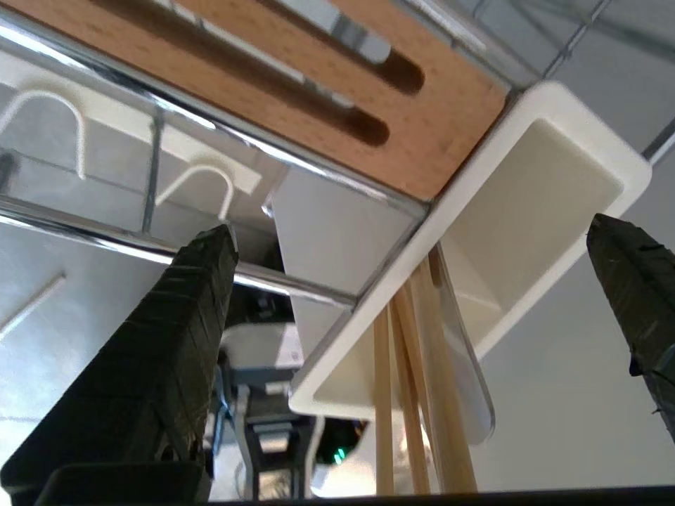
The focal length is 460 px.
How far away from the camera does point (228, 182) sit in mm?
767

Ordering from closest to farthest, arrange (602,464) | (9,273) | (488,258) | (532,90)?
(532,90) → (488,258) → (602,464) → (9,273)

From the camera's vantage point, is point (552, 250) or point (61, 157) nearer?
point (552, 250)

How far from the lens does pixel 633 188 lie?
0.591ft

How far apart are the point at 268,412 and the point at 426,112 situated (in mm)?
735

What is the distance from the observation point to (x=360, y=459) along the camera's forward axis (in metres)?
0.907

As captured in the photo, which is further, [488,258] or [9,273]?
[9,273]

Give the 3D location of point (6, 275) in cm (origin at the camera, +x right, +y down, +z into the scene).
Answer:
(-55.8, 3.9, 81.6)

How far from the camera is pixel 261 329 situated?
0.630 meters

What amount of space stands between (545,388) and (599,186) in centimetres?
55.8

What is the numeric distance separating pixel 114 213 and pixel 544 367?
2.385 feet

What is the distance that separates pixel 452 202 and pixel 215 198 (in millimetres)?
690

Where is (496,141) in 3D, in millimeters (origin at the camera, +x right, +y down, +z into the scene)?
(57, -40, 162)

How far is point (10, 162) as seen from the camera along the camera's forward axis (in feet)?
2.260

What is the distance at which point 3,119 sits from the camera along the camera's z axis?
65.1cm

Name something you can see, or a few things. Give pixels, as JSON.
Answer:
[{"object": "slotted wooden strip", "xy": [321, 77]}, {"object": "chopsticks", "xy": [413, 393]}, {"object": "white utensil caddy", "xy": [560, 140]}]

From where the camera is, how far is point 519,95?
15.6 centimetres

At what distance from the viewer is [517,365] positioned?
705 mm
